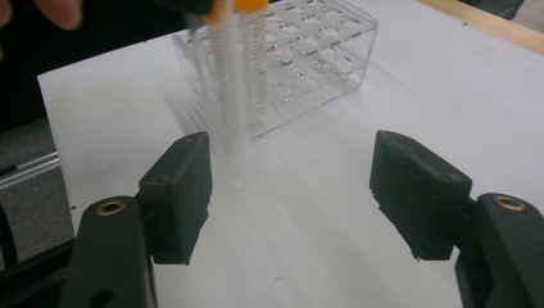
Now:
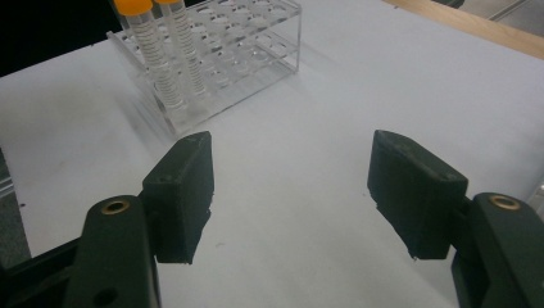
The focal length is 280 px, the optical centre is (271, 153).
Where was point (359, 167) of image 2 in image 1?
hidden
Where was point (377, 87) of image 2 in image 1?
[448, 115]
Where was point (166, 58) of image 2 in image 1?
[236, 69]
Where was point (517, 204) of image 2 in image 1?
on the gripper
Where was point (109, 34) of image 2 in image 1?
[174, 36]
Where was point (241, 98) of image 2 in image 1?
[300, 113]
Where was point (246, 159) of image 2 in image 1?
[306, 183]
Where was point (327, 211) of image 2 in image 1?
[396, 254]
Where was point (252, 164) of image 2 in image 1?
[311, 190]
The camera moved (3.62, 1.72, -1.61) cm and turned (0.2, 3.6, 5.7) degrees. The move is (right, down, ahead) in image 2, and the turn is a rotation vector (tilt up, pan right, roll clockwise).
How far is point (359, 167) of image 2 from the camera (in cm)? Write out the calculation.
In image 1: hidden, so can't triangulate
Depth by eye ≈ 22.8 cm
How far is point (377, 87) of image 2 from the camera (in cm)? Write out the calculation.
In image 1: (448, 115)
Lens distortion: small
Without the rotation = (448, 115) rotated by (-0.2, -3.6, -5.7) degrees = (420, 101)
Parallax in x = 420 − 377 = 43 px
Pixels from centre = 420 − 271 = 149 px
Depth = (focal length × move right − pixels from centre × move ahead) / parallax = (280 × 3.62 − 149 × (-1.61)) / 43 = (1013.6 − (-239.89)) / 43 = 1253.49 / 43 = 29.2 cm
